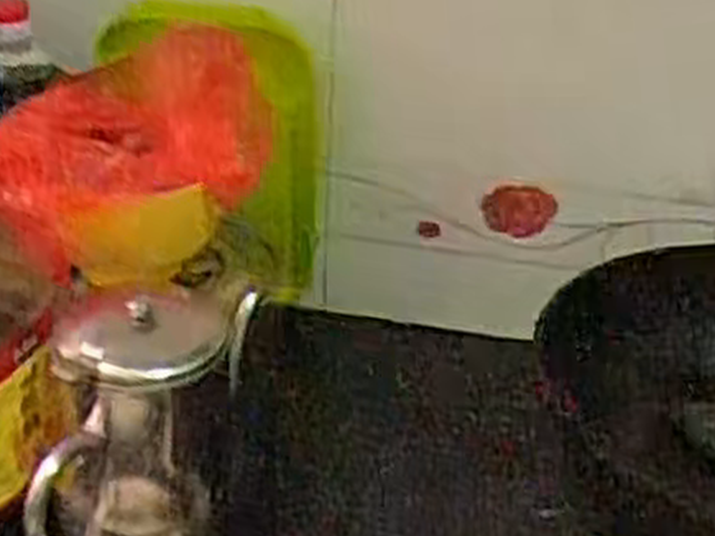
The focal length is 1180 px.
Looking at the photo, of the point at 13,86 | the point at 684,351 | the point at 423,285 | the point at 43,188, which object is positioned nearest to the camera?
the point at 43,188

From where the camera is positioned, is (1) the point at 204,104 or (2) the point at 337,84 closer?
(1) the point at 204,104

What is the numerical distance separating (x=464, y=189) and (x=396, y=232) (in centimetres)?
6.4

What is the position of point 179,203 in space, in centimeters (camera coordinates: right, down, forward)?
(-11.2, -4.1, 74.4)

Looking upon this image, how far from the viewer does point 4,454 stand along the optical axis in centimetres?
68.6

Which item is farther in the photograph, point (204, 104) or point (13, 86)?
point (13, 86)

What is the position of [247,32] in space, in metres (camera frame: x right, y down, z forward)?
(-0.084, -0.181, 0.903)

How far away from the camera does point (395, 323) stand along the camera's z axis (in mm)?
1006

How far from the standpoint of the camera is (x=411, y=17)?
955 mm

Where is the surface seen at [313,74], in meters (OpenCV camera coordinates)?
(-0.034, -0.150, 0.916)

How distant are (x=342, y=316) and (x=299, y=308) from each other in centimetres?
4.1

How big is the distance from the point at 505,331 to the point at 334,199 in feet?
0.607

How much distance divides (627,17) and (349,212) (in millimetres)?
259

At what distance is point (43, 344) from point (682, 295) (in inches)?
16.74

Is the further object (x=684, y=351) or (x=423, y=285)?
(x=423, y=285)

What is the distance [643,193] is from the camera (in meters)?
0.896

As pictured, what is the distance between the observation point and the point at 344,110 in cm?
94.8

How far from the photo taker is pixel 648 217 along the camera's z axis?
91.1 cm

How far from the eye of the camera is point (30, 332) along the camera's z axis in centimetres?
65.9

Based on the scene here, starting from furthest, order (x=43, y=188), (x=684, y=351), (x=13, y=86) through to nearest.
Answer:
(x=13, y=86) → (x=684, y=351) → (x=43, y=188)

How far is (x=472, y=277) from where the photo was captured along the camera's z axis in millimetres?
980

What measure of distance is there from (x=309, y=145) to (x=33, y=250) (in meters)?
0.307

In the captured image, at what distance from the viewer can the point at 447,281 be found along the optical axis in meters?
0.985
